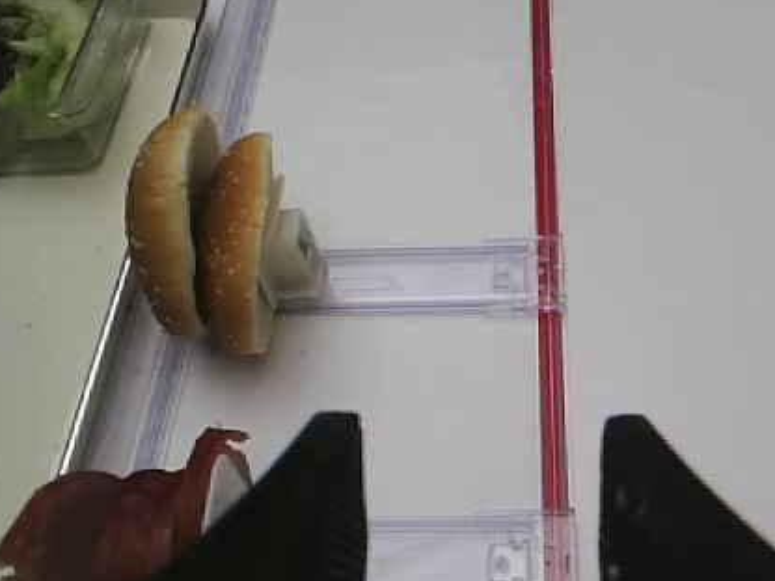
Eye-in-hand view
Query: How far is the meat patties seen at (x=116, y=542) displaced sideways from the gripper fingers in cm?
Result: 10.6 cm left
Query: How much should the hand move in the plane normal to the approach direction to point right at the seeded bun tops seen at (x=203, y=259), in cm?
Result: 10.2 cm left, then 6.6 cm down
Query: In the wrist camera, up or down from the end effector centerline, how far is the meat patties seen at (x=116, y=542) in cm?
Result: 11.4 cm down
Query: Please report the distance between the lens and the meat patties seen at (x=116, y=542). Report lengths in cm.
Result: Roughly 26.7 cm
